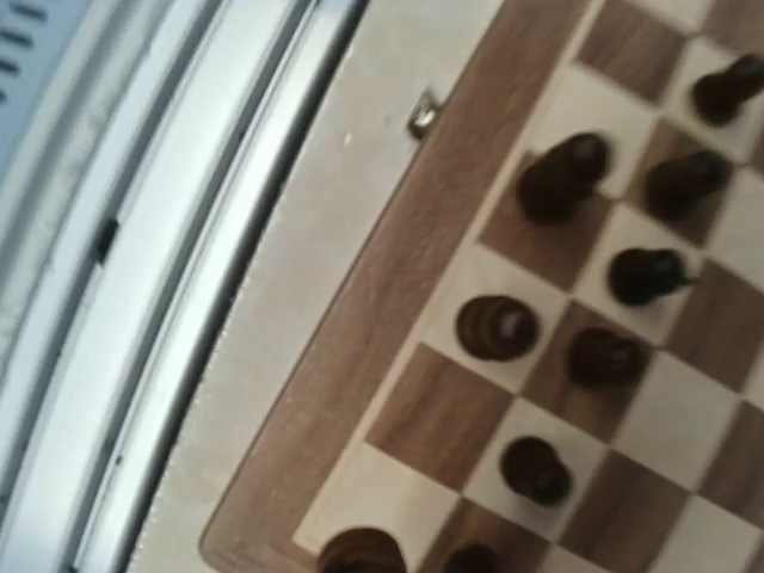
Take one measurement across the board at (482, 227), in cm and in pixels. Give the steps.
Actual span ≈ 14.0 cm
Endpoints: (482, 39), (482, 542)
Span in pixels = 542 − 39 = 503 px
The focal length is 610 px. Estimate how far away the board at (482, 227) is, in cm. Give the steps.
Distance from the camera = focal length × actual span ÷ span in pixels = 610 × 14.0 ÷ 503 = 17.0 cm
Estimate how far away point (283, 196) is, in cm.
18.8
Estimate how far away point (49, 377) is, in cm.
18.4
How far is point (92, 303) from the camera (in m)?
0.185
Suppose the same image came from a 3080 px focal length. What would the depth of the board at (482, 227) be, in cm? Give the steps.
Distance from the camera = focal length × actual span ÷ span in pixels = 3080 × 14.0 ÷ 503 = 85.7 cm
